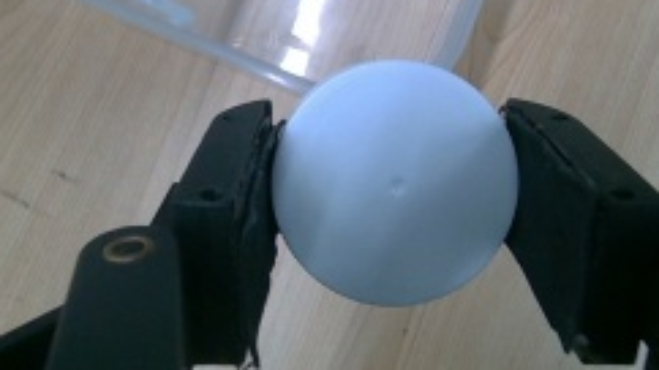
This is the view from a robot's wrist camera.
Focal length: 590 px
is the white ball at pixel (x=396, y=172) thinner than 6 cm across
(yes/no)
Yes.
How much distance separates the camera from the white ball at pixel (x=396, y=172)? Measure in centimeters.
8.8 cm.
